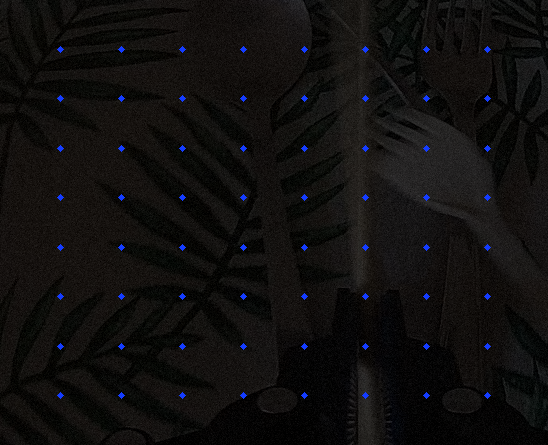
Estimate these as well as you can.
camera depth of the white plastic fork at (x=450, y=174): 14.0cm.
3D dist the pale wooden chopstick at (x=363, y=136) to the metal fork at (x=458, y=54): 5.1cm.
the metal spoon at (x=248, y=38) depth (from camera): 15.9cm.
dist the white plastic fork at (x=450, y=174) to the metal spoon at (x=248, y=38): 8.1cm.
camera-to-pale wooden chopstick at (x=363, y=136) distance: 15.2cm.
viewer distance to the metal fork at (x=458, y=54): 16.1cm.
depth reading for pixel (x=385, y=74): 16.0cm.
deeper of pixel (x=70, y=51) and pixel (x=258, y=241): Pixel (x=70, y=51).
